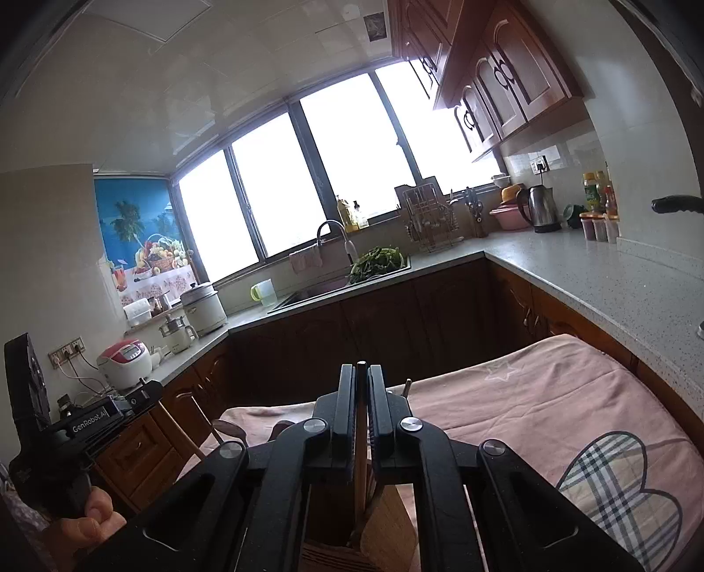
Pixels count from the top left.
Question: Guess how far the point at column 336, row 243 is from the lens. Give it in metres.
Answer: 1.73 metres.

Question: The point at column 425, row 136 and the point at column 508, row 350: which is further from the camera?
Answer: The point at column 425, row 136.

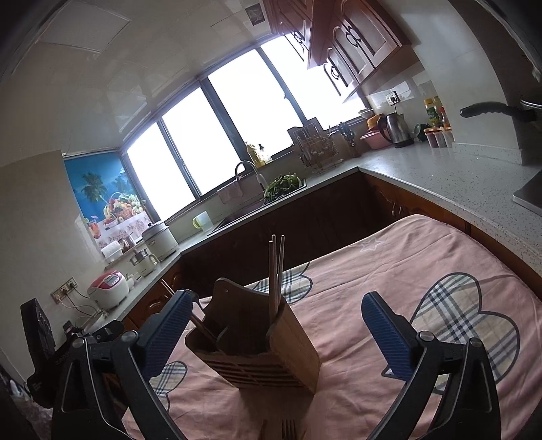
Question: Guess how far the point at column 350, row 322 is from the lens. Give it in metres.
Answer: 0.31 metres.

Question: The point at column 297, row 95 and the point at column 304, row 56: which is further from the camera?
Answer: The point at column 297, row 95.

